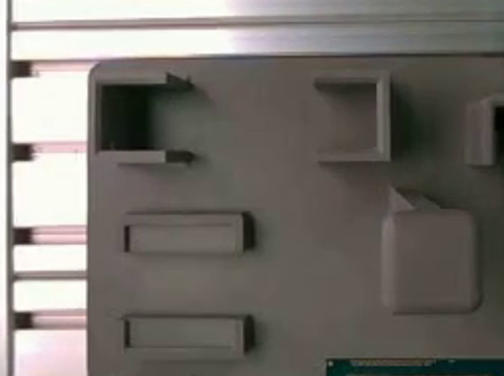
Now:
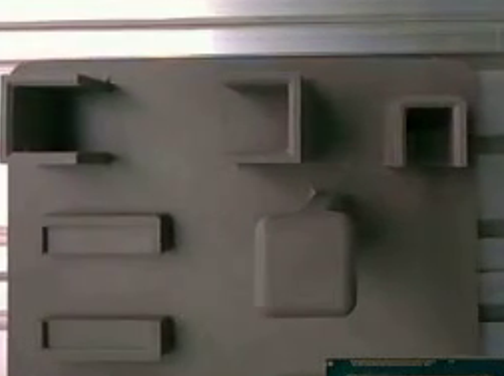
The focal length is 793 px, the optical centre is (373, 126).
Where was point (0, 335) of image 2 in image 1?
[79, 333]
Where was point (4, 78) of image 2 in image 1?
[92, 76]
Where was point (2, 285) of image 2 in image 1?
[81, 284]
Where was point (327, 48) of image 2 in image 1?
[405, 47]
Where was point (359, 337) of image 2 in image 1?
[439, 335]
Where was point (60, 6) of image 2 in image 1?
[137, 5]
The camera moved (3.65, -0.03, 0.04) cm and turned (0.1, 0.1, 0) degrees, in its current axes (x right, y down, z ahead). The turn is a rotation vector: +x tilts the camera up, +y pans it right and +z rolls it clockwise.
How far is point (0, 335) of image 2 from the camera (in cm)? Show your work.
Same point in image 1: (79, 333)
Lens distortion: small
Without the rotation = (79, 333) rotated by (-0.1, -0.1, 0) degrees = (77, 335)
Disparity in x = 77 − 0 = 77 px
Pixels from centre = 77 − 373 = -296 px
Depth = (focal length × move right − pixels from centre × move ahead) ÷ disparity = (793 × 3.65 − (-296) × 0.04) ÷ 77 = (2894.45 − (-11.84)) ÷ 77 = 2906.29 ÷ 77 = 37.7 cm
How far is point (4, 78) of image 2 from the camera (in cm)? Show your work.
Same point in image 1: (92, 76)
Lens distortion: small
Without the rotation = (92, 76) rotated by (-0.1, -0.1, 0) degrees = (90, 77)
Disparity in x = 90 − 4 = 86 px
Pixels from centre = 90 − 373 = -283 px
Depth = (focal length × move right − pixels from centre × move ahead) ÷ disparity = (793 × 3.65 − (-283) × 0.04) ÷ 86 = (2894.45 − (-11.32)) ÷ 86 = 2905.77 ÷ 86 = 33.8 cm
